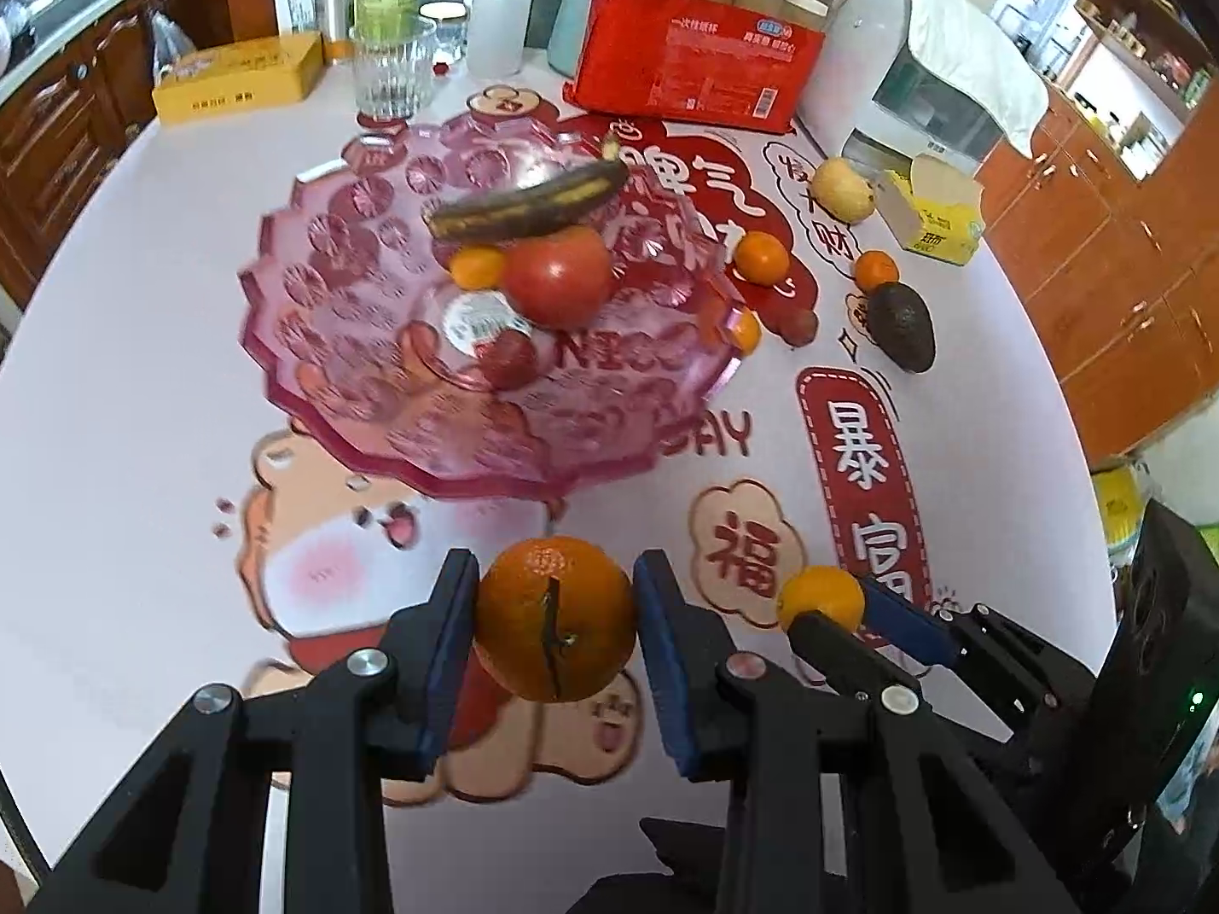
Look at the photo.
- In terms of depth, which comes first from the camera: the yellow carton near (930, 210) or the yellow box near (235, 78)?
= yellow box
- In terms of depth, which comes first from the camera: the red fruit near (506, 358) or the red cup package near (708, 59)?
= red fruit
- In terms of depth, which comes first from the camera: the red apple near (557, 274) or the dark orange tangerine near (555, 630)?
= dark orange tangerine
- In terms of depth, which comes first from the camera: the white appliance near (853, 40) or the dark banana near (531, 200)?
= dark banana
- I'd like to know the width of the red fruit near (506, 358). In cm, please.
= 3.4
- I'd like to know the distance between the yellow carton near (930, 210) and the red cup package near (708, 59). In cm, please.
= 30.1
